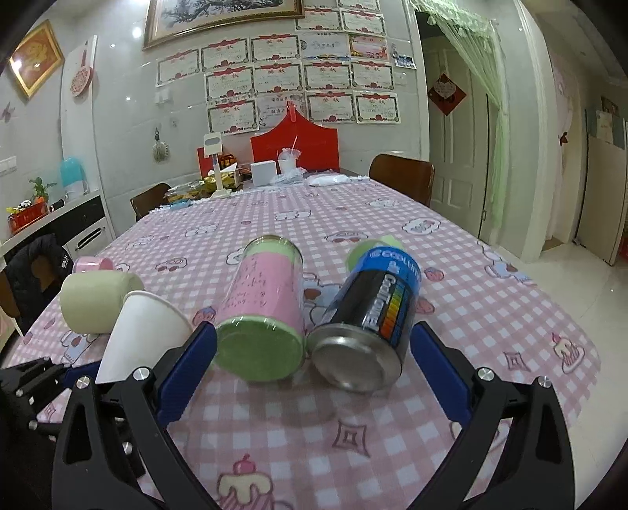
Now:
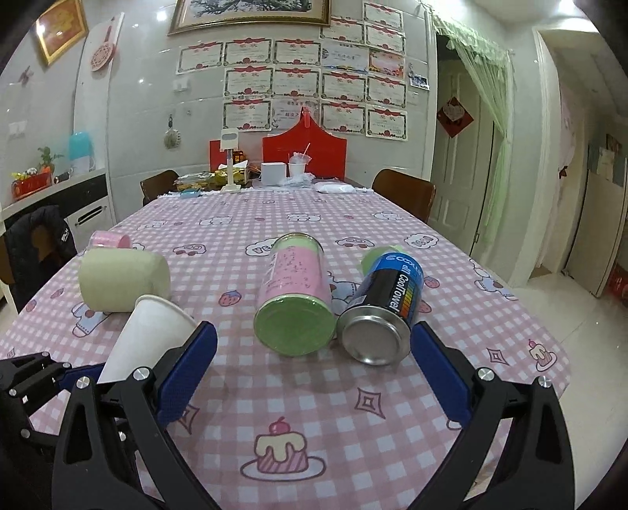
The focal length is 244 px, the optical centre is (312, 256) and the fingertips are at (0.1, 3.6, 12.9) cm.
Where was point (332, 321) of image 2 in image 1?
[297, 343]
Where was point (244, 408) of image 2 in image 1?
[209, 442]
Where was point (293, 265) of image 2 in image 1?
[252, 278]
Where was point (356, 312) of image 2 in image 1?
[324, 333]
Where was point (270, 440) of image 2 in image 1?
[234, 480]
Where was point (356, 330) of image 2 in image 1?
[327, 355]
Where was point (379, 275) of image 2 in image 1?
[360, 279]
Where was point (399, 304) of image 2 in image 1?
[380, 317]
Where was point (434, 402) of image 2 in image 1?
[435, 430]
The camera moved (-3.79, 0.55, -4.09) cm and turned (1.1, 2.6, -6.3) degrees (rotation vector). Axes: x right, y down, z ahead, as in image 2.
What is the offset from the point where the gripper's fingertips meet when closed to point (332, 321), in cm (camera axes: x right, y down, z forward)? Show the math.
In image 1: (297, 343)
Lens distortion: small
Without the rotation = (297, 343) rotated by (-1.1, -2.6, 6.3) degrees = (276, 346)
Disparity in x = 276 - 332 = -56 px
Pixels from centre = 276 - 312 = -36 px
Depth = (focal length * move right - pixels from centre * move ahead) / disparity = (244 * (-3.79) - (-36) * (-4.09)) / (-56) = (-924.76 - 147.24) / (-56) = -1072 / (-56) = 19.1 cm
Right of the camera = (x - centre x) * depth / focal length = (332 - 312) * 19.1 / 244 = 1.6 cm
Down from the camera = (y - centre y) * depth / focal length = (321 - 256) * 19.1 / 244 = 5.1 cm
Offset = (right, down, depth) - fingertips = (1.6, 5.1, 19.1) - (0.1, 3.6, 12.9) = (1.5, 1.5, 6.2) cm
Between the fingers? no
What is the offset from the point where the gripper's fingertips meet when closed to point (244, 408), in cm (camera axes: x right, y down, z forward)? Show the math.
In image 1: (209, 442)
Lens distortion: too large to triangulate
Depth ≈ 15.1 cm
Right of the camera ≈ -5.1 cm
Down from the camera ≈ 11.4 cm
Offset = (right, down, depth) - fingertips = (-5.1, 11.4, 15.1) - (0.1, 3.6, 12.9) = (-5.2, 7.8, 2.2) cm
Between the fingers? no
